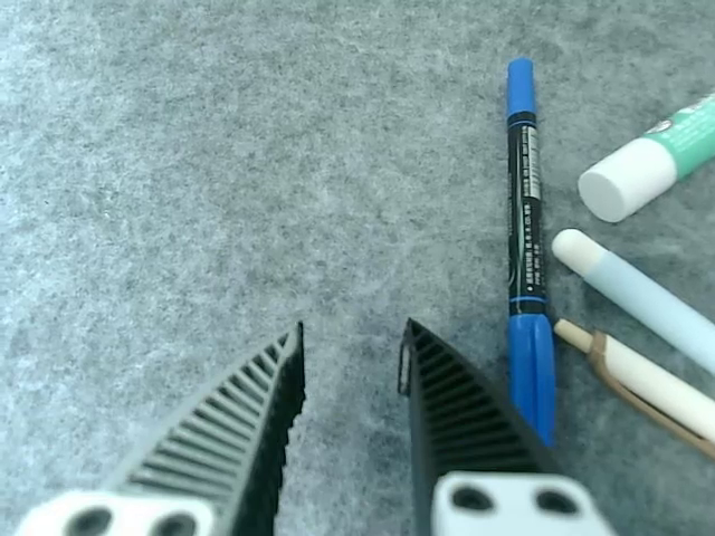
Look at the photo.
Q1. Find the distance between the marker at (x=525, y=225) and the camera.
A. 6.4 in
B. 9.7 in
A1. A.

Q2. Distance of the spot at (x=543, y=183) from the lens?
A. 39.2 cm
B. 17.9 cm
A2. B.

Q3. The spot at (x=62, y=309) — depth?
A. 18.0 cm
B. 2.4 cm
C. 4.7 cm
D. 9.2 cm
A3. A.

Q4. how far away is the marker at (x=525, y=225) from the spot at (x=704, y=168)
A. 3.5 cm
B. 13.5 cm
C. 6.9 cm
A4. C.

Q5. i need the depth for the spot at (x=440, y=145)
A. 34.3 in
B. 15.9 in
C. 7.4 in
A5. C.

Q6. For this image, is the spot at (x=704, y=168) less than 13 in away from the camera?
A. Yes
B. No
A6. A.

